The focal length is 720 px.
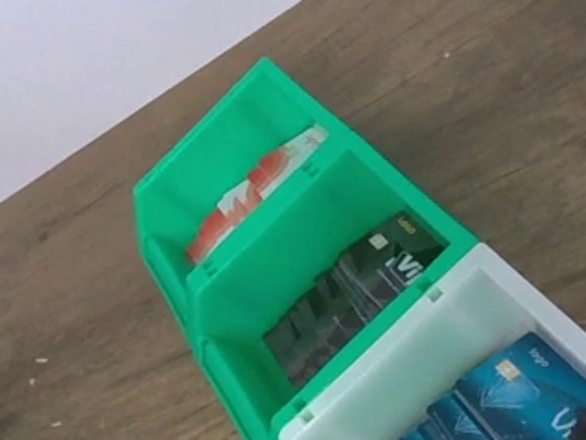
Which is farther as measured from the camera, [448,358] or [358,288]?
[358,288]

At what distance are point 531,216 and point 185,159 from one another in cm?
24.9

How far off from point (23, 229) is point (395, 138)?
0.42m

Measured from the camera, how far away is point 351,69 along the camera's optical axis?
1.943ft

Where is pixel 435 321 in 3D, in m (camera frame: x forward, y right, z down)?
(0.362, 0.071, 0.050)

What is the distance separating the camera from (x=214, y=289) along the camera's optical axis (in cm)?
45.1

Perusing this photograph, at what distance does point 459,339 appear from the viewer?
0.38 m

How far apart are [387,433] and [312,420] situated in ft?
0.19

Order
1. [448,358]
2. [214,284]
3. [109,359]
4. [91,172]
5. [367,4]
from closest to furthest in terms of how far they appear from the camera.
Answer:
[448,358], [214,284], [109,359], [367,4], [91,172]

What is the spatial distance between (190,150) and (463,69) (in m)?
0.21

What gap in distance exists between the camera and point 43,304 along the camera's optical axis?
662mm

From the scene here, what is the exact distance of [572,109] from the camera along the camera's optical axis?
1.521 feet

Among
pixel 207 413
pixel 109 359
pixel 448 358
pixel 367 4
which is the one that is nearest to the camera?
pixel 448 358

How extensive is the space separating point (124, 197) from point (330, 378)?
0.37m

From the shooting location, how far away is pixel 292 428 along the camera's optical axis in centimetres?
36.7

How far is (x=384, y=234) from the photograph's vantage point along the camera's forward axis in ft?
1.55

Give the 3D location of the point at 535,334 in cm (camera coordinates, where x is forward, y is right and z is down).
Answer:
(39.2, 12.9, 6.1)

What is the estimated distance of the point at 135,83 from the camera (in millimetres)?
714

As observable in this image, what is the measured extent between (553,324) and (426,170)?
0.651ft

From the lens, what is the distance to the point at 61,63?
67.9 centimetres

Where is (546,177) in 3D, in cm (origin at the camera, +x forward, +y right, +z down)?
(45.0, 15.6, -2.6)

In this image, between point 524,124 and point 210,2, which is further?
point 210,2

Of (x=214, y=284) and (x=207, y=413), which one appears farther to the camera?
(x=207, y=413)
